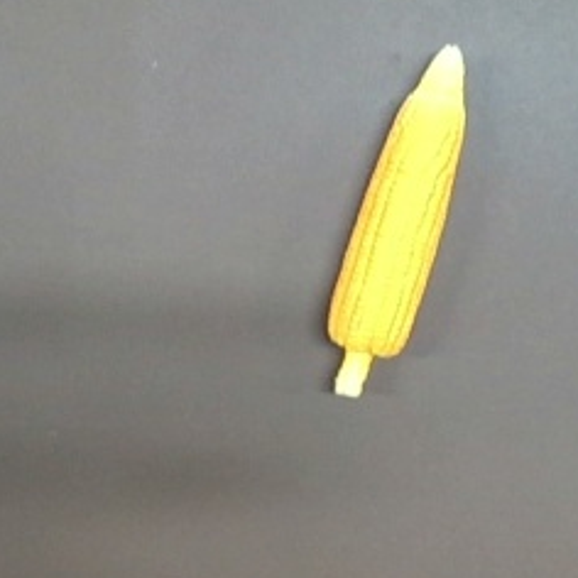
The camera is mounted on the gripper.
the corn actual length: 21.0 centimeters
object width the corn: 4.8 centimeters
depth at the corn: 54.2 centimeters
